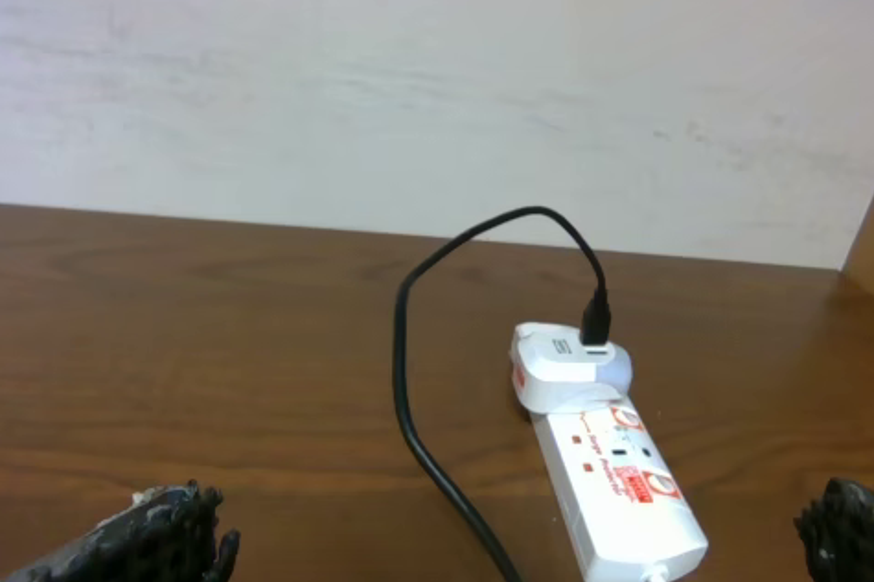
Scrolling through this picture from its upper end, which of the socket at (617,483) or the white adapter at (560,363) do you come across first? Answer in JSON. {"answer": "the white adapter"}
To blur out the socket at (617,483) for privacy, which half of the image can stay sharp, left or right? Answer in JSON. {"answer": "left"}
